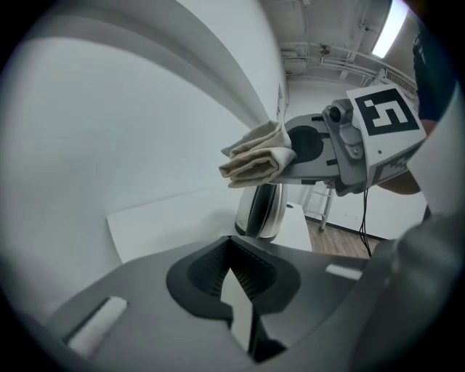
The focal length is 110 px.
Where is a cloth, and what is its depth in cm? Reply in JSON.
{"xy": [262, 154], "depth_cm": 10.4}
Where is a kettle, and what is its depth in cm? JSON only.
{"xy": [262, 204], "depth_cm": 21.0}
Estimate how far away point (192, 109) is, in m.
0.421
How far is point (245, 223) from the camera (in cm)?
31.2
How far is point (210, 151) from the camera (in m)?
0.616
